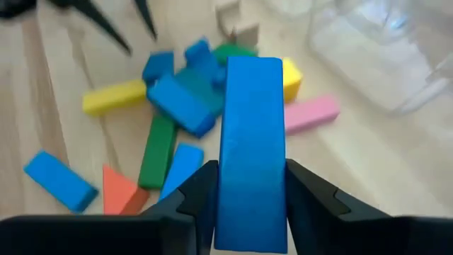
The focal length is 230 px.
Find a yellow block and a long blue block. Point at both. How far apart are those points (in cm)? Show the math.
Yellow block: pixel (123, 94), depth ≈ 25.4 cm
Long blue block: pixel (250, 227), depth ≈ 8.7 cm
Offset in the image plane ≈ 14.6 cm
Depth offset = 25.4 - 8.7 = 16.7 cm
Distance = √(offset in the image plane² + depth offset²) = √(14.6² + 16.7²) = 22.2 cm
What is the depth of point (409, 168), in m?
0.208
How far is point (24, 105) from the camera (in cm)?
27.8
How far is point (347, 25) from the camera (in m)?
0.292
